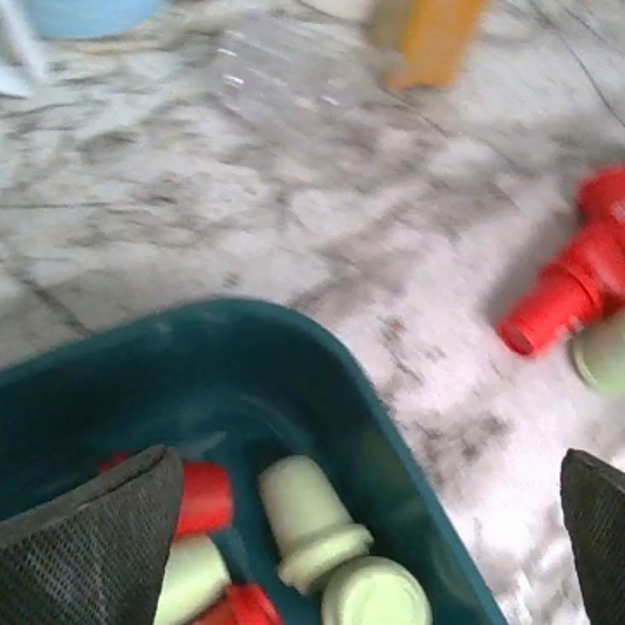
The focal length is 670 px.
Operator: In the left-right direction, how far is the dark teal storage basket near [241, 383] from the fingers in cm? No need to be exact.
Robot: left 5
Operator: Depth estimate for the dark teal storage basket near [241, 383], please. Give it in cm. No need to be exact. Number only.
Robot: 28
